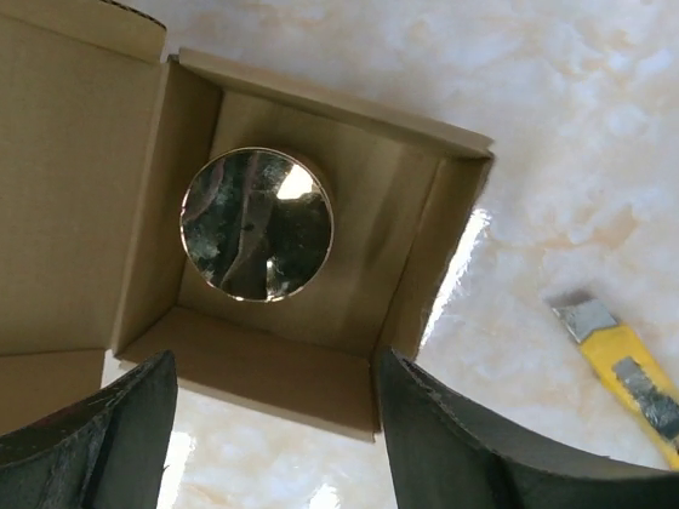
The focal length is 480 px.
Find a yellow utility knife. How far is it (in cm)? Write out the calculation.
Pixel: (612, 348)
Opposite edges: (610, 390), (652, 358)
Apparent size = √((652 − 610)² + (390 − 358)²) = 53 px
Actual size ≈ 2.3 cm
Distance from the camera = focal length × actual size ÷ apparent size = 480 × 2.3 ÷ 53 = 20.8 cm
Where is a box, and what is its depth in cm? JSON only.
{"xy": [57, 144], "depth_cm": 14.7}
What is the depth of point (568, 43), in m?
0.184
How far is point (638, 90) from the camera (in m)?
0.187
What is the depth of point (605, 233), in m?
0.205
